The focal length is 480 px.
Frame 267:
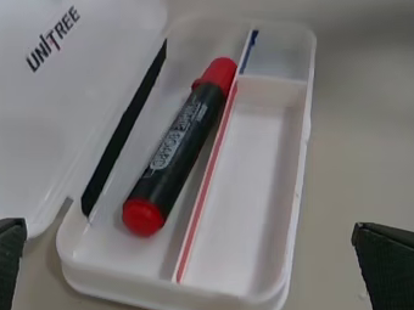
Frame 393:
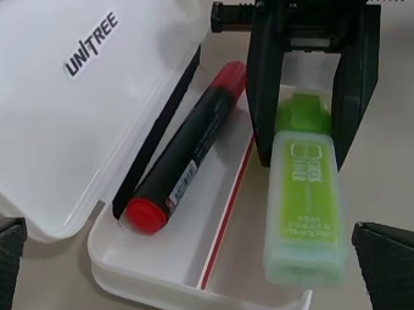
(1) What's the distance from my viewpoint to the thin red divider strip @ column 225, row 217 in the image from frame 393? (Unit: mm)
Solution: 210 mm
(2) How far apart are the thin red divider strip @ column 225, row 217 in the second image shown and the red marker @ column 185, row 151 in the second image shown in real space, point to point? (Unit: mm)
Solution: 36 mm
